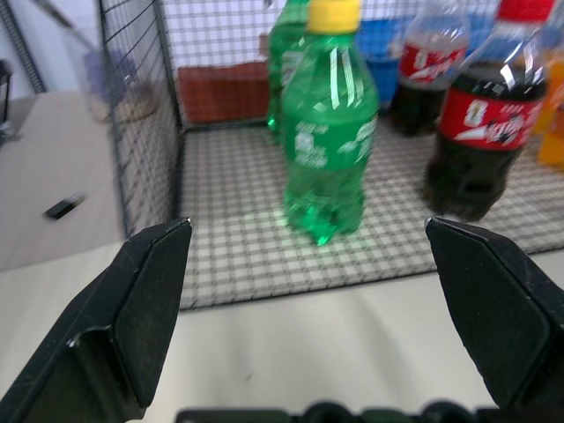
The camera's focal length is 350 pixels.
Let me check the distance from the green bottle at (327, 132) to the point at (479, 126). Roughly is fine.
About 4 inches

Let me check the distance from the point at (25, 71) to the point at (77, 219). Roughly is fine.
About 21 inches

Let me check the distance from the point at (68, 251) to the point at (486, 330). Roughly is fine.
About 11 inches

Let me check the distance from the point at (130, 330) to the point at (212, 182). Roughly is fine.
About 11 inches

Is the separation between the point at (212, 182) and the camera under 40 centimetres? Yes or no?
Yes

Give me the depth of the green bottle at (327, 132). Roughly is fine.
About 8 inches

